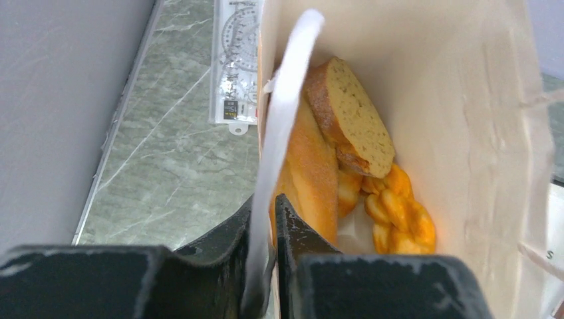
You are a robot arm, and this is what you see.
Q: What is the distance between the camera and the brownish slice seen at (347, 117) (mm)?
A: Its depth is about 233 millimetres.
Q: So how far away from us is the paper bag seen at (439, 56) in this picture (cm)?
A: The camera is 20.1 centimetres from the paper bag seen at (439, 56).
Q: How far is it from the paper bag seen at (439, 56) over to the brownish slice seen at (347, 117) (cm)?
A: roughly 7.7 centimetres
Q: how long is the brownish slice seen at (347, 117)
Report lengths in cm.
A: It's 11.1 centimetres long.
